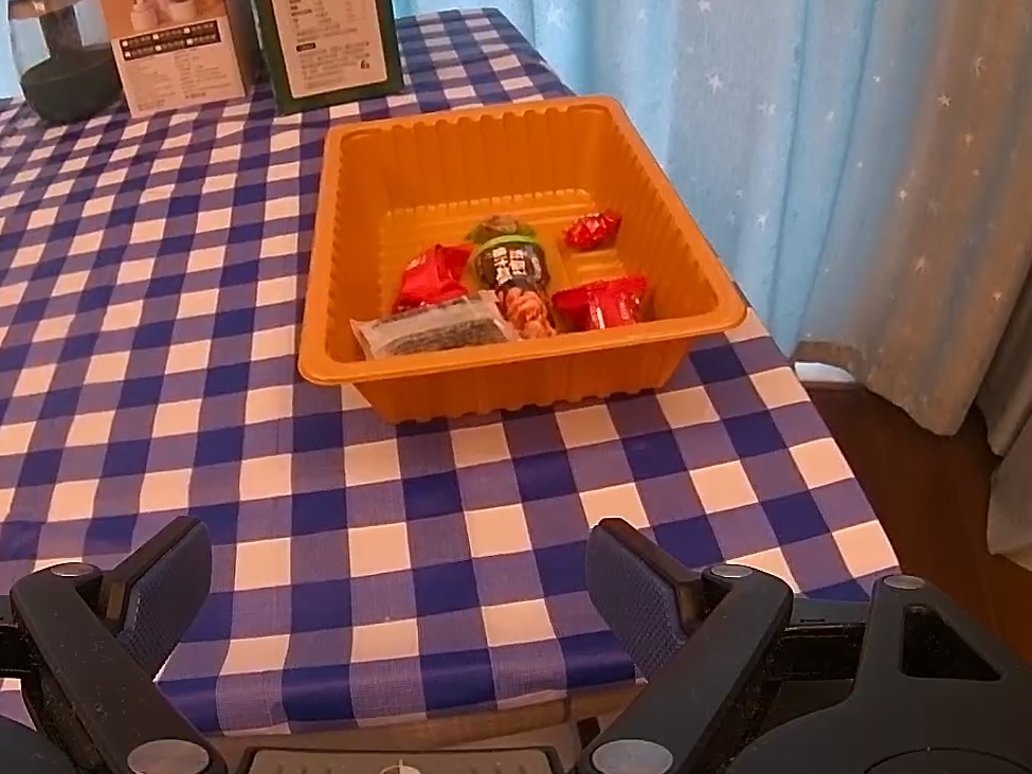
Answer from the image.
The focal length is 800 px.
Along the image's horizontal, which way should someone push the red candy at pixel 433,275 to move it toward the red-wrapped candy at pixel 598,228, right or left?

Right

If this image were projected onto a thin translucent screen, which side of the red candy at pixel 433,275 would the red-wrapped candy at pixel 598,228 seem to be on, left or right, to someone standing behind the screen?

Left

